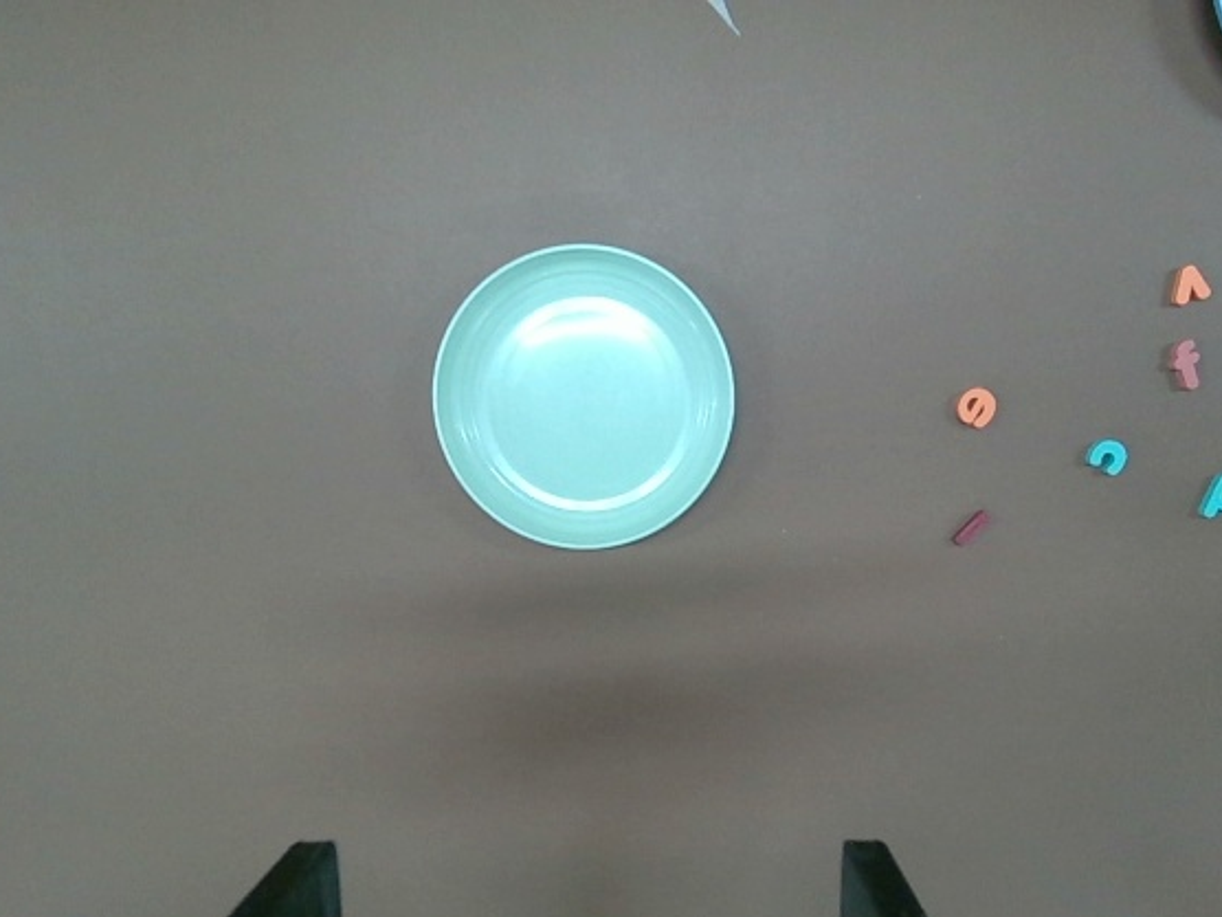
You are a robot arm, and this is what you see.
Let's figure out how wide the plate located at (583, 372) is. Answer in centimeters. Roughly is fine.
20 cm.
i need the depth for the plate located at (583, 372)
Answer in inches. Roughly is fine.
22 in.
